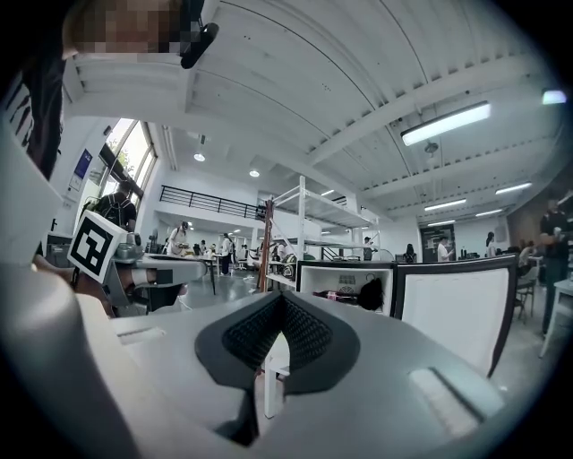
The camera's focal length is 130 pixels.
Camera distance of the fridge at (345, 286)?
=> About 66.2cm from the camera.
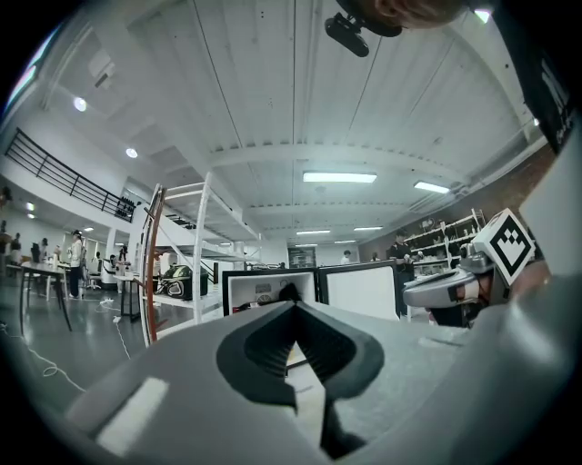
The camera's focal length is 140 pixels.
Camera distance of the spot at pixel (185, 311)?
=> About 248.7cm from the camera.
